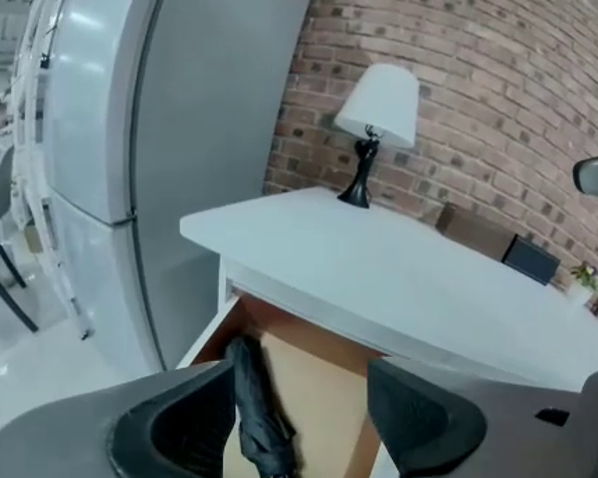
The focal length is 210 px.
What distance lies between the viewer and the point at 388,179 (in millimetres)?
662

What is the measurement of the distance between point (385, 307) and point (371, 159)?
0.48m

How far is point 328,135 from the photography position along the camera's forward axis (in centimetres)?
69.0

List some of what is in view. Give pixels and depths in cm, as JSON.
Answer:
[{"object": "open drawer", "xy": [329, 383], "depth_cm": 31.9}]

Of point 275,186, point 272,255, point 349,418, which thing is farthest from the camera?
point 275,186

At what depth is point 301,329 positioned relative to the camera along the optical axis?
31.4 centimetres

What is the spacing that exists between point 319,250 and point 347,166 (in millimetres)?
534

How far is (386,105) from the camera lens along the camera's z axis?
42.6cm

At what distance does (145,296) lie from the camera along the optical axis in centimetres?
39.1

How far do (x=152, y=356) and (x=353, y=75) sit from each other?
3.365 ft

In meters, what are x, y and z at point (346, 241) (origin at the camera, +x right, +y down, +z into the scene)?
(0.070, 0.004, 0.306)

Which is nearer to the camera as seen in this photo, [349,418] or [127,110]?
[127,110]

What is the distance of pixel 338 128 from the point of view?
67.1 cm

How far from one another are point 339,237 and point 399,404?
263mm

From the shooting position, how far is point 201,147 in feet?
1.38

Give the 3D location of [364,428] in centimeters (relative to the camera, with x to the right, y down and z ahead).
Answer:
(10.9, 30.7, 25.8)

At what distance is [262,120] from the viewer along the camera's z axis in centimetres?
59.4
